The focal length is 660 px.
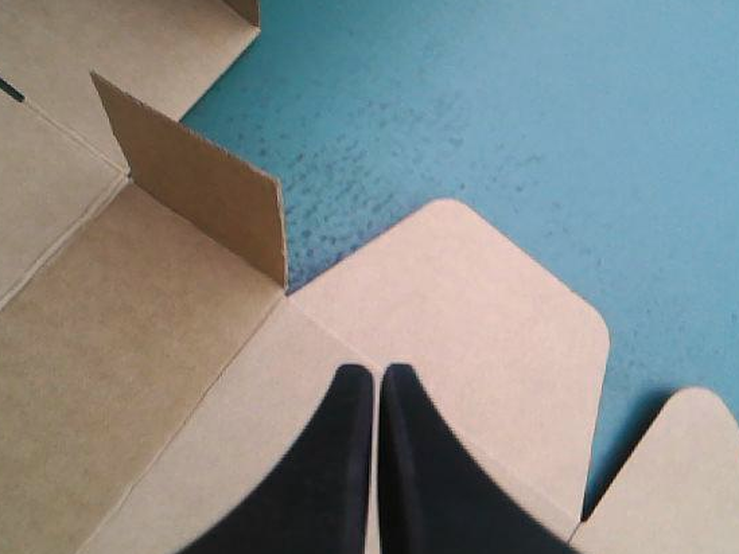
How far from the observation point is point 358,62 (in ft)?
1.19

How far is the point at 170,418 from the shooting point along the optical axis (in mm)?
309

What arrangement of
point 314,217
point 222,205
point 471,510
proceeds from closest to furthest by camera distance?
point 471,510, point 222,205, point 314,217

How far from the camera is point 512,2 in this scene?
387 millimetres

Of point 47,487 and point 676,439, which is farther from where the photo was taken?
point 676,439

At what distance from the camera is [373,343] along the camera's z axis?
1.093 feet

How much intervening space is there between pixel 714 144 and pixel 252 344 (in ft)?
0.96

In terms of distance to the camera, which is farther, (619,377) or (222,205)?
(619,377)

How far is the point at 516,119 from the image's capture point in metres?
0.37

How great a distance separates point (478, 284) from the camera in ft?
1.15

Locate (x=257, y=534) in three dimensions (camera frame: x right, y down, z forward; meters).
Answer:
(-0.011, 0.026, 0.070)

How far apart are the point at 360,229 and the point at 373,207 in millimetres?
14

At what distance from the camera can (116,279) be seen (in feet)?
1.03

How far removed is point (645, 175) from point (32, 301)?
329mm

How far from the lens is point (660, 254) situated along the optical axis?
37.4 cm

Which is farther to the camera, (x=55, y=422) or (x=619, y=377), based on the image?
(x=619, y=377)

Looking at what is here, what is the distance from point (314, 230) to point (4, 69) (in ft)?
0.56

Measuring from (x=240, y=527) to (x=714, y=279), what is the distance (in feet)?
1.21

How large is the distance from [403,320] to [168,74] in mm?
175

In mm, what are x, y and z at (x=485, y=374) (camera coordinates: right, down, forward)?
(59, 49, 342)

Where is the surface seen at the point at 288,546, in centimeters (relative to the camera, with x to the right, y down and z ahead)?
(-0.8, 2.7, 6.8)

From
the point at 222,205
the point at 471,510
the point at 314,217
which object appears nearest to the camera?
the point at 471,510

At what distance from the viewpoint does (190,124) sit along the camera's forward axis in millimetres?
338
